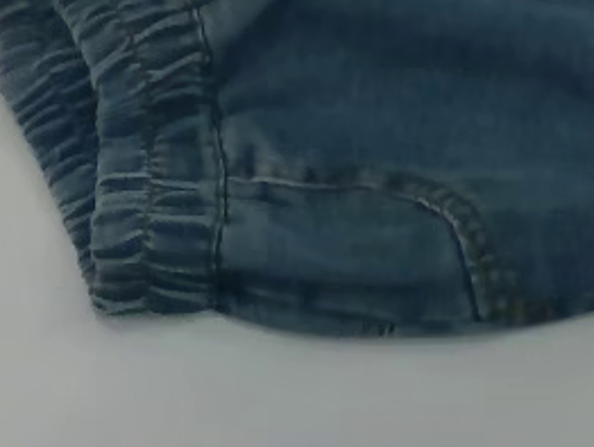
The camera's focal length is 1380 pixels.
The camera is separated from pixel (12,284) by 19.6 in.
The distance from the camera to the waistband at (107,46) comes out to 19.7 in.
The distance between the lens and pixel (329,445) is 17.7 in.
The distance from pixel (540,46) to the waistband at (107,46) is 6.0 in.
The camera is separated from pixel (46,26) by 20.3 in.
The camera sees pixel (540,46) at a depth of 19.0 in.
